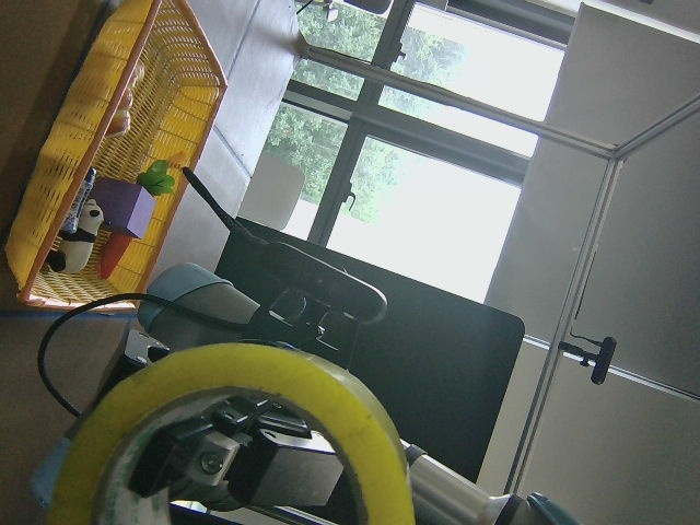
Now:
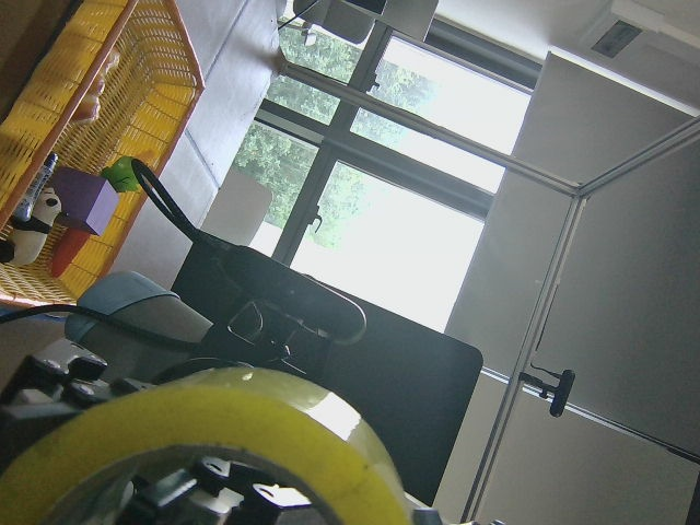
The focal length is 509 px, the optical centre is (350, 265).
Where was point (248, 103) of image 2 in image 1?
[273, 91]
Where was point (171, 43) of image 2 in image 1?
[191, 47]
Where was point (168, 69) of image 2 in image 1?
[192, 72]
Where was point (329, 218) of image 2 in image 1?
[365, 190]
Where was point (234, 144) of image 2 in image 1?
[262, 133]
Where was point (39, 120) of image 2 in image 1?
[77, 139]
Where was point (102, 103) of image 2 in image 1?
[132, 113]
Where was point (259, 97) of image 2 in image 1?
[283, 84]
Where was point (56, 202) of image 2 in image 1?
[98, 213]
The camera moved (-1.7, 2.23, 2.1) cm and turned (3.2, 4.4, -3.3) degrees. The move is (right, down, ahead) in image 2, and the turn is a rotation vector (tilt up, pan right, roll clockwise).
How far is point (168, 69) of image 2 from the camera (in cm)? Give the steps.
Same point in image 1: (192, 72)
Lens distortion: small
Without the rotation = (192, 72) rotated by (-3.2, -4.4, 3.3) degrees = (162, 89)
Parallax in y = 89 − 69 = 20 px
Pixels from centre = 89 − 265 = -176 px
Depth = (focal length × move down − pixels from centre × move ahead) ÷ parallax = (509 × 2.23 − (-176) × 2.1) ÷ 20 = (1135.07 − (-369.6)) ÷ 20 = 1504.67 ÷ 20 = 75.2 cm
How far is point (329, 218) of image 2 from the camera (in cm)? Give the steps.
Same point in image 1: (365, 190)
Lens distortion: small
Without the rotation = (365, 190) rotated by (-3.2, -4.4, 3.3) degrees = (329, 219)
Parallax in y = 219 − 218 = 1 px, too small to triangulate
Estimated depth ≈ 278.7 cm
